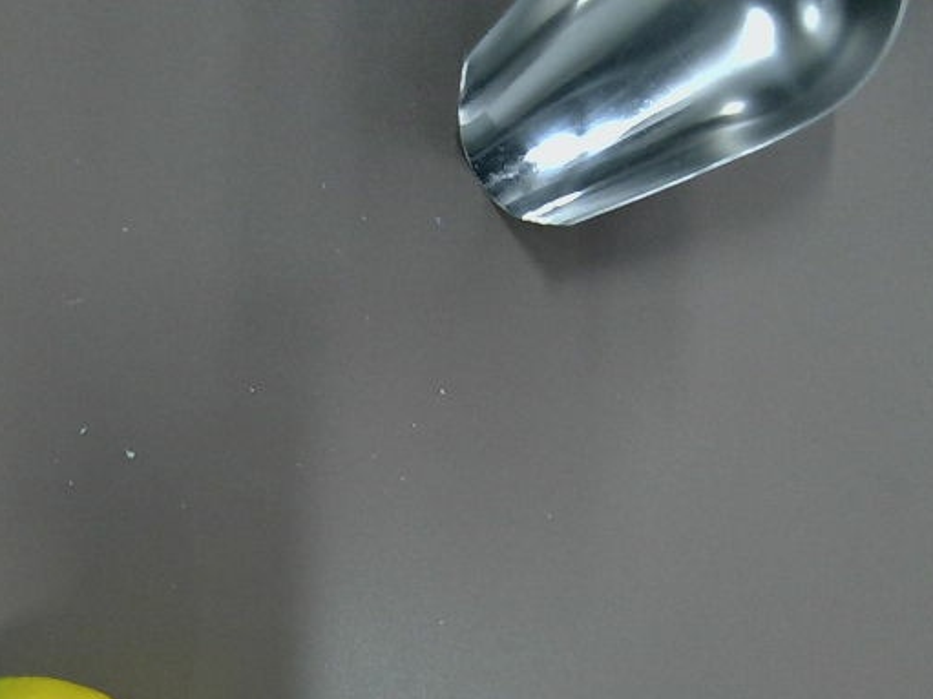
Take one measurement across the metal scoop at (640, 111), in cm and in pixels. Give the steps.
Real size ≈ 12.0 cm
Endpoints: (459, 111), (828, 111)
Size in pixels = 828 - 459 = 369 px
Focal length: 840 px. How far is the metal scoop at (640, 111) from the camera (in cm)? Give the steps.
Depth = focal length · real size / size in pixels = 840 · 12.0 / 369 = 27.3 cm
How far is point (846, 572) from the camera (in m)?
0.316
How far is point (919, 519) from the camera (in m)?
0.314
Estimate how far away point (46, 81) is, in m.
0.310
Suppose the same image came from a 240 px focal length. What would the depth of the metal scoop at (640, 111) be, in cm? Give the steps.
Depth = focal length · real size / size in pixels = 240 · 12.0 / 369 = 7.8 cm
